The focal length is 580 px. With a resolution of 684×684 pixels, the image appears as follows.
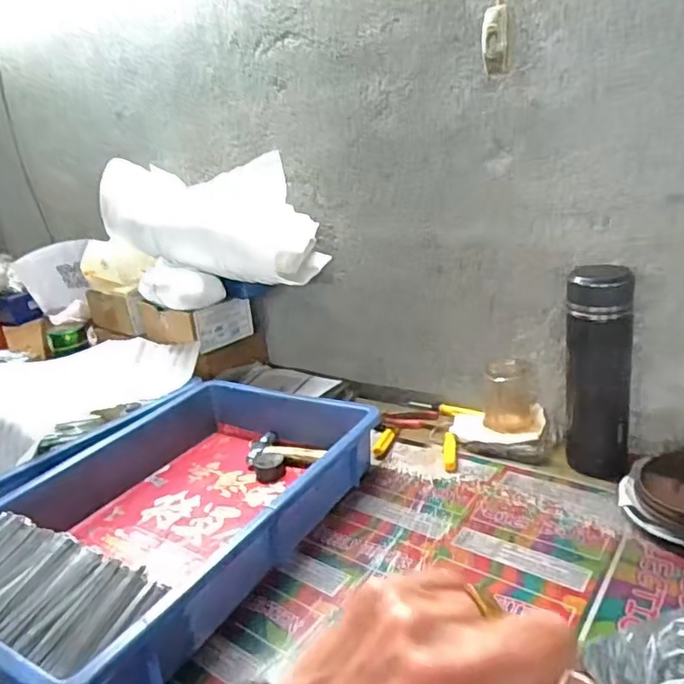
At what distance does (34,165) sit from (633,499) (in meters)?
1.20

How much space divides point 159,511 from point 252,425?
0.650ft

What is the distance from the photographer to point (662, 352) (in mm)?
638

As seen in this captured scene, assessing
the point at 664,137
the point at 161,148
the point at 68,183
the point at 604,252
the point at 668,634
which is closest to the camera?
the point at 668,634

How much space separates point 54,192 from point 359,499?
0.95m

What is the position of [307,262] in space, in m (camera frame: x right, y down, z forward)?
(-0.048, -0.111, 0.809)

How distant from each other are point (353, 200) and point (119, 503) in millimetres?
491

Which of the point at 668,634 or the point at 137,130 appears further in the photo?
the point at 137,130

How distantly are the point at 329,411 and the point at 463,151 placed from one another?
392mm

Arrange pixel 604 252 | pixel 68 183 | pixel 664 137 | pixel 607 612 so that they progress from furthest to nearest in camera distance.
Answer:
pixel 68 183, pixel 604 252, pixel 664 137, pixel 607 612

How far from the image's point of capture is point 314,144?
31.51 inches

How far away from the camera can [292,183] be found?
2.748ft

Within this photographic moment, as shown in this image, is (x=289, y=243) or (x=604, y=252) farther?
(x=289, y=243)

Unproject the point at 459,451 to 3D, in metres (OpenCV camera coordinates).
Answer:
(0.145, 0.135, 0.715)

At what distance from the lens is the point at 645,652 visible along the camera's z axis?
37.5cm

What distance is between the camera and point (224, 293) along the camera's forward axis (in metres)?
0.86

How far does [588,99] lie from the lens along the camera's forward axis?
0.59 metres

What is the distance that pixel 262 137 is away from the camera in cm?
84.8

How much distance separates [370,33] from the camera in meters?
0.69

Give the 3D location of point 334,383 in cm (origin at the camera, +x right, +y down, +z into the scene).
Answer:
(-1.1, 6.3, 87.5)

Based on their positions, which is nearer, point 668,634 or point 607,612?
point 668,634

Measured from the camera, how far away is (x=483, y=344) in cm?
75.6

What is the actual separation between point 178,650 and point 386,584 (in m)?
0.34
